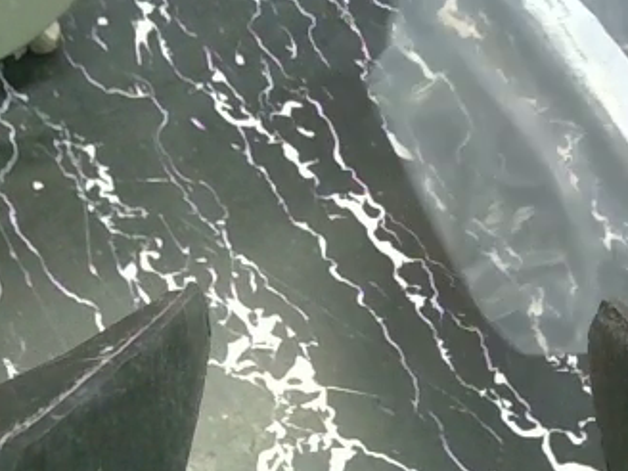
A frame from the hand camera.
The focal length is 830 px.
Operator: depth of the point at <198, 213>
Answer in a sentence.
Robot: From where the picture was taken, the point at <198, 213> is about 50.3cm away.
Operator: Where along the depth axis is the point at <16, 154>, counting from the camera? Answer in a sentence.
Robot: In this image, the depth of the point at <16, 154> is roughly 49.6cm.
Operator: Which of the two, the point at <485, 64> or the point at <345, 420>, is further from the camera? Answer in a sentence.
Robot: Of the point at <485, 64> and the point at <345, 420>, the more distant from the viewpoint is the point at <485, 64>.
